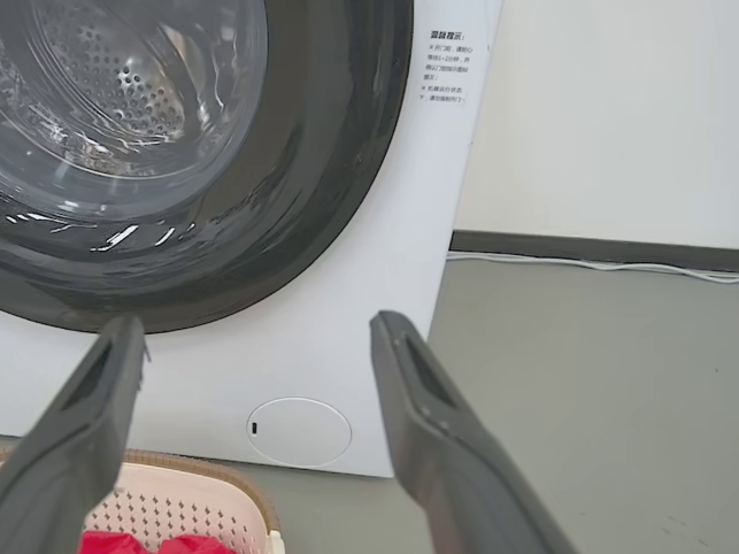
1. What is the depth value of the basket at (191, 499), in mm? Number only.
494
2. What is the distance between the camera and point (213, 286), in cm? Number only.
47.6
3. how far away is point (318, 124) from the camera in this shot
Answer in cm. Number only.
41.4
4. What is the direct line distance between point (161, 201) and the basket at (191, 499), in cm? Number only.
27.1
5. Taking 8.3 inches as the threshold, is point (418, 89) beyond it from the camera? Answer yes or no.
yes
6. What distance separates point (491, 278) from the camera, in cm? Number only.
106.9
